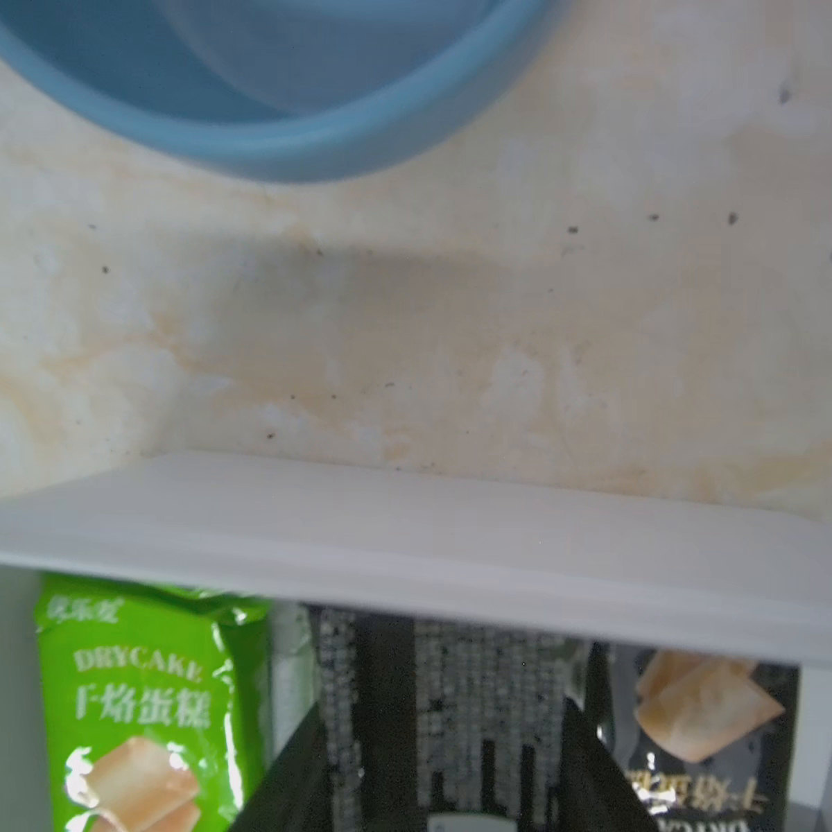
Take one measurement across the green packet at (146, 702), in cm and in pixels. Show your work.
Physical size ≈ 4.5 cm
Opposite edges: (44, 702), (268, 704)
Size in the image = √((268 - 44)² + (704 - 702)²) = 224 px
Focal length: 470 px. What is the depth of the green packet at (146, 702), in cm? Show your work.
Depth = focal length × physical size / size in the image = 470 × 4.5 / 224 = 9.4 cm
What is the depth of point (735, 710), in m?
0.098
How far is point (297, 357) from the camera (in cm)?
11.4
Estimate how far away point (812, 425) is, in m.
0.104
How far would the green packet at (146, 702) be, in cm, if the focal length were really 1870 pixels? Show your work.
Depth = focal length × physical size / size in the image = 1870 × 4.5 / 224 = 37.6 cm
